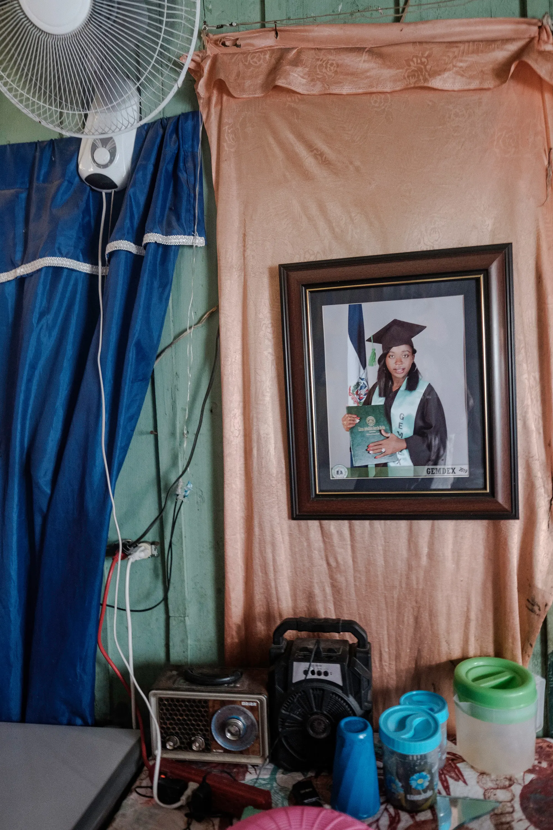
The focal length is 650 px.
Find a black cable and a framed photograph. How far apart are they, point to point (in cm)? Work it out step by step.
Black cable: pixel (168, 492), depth ~ 119.9 cm
Framed photograph: pixel (401, 386), depth ~ 109.7 cm
Difference in the image plane ~ 45.4 cm
Depth difference = 119.9 - 109.7 = 10.2 cm
Total distance = sqrt(difference in the image plane**2 + depth difference**2) = sqrt(45.4**2 + 10.2**2) = 46.5 cm
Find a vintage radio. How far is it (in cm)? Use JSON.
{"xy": [212, 714], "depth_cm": 101.6}
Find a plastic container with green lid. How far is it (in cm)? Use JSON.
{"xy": [495, 715], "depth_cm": 97.3}
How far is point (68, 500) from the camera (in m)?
1.16
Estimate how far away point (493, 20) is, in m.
1.04
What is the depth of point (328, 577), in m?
1.13
